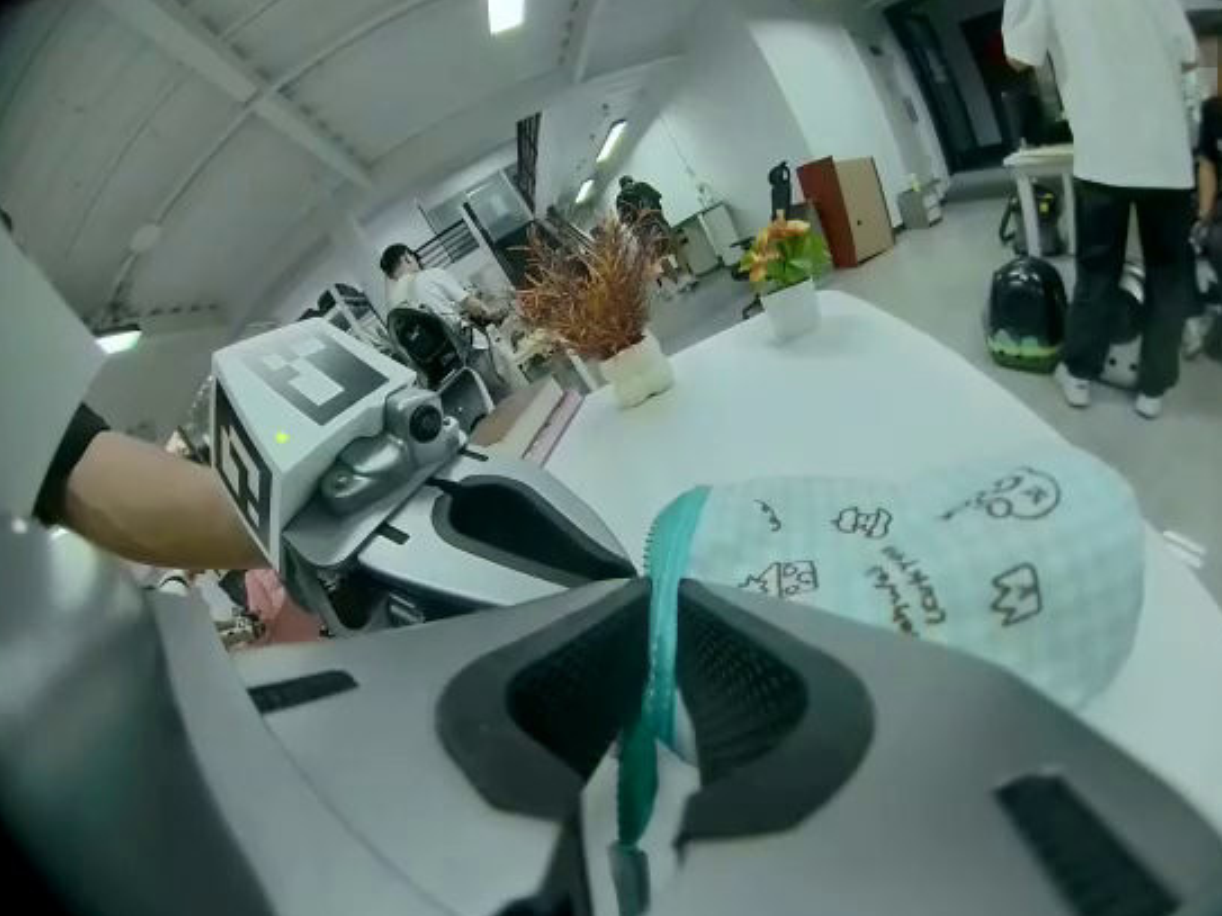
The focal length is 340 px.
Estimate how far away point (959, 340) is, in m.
1.287
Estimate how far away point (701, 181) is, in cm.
358.8
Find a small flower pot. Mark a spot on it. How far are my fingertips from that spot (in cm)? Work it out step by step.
Where the fingertips would meet: pixel (643, 576), depth ≈ 10.7 cm
Small flower pot: pixel (638, 372), depth ≈ 46.3 cm
Ahead = object depth - fingertip depth = 46.3 - 10.7 = 35.6 cm
Right of the fingertips ≈ -3.0 cm
Down from the fingertips ≈ -11.4 cm
Straight-line distance = √(ahead² + right² + down²) = √(35.6² + (-3.0)² + (-11.4)²) = 37.5 cm
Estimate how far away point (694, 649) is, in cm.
9.3
